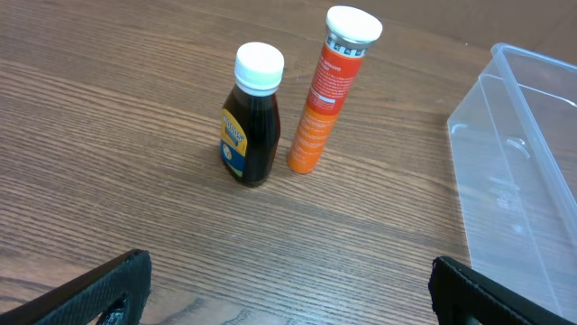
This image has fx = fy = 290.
If a grasp were aimed at the exact centre of this view, on which side of the container at [514, 117] would the gripper close, left or right? Format: JSON
Answer: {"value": "left"}
Which side edge, right or left, would the container at [514, 117] leave the frame through if it took the longest horizontal path out? Format: JSON
Answer: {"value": "left"}
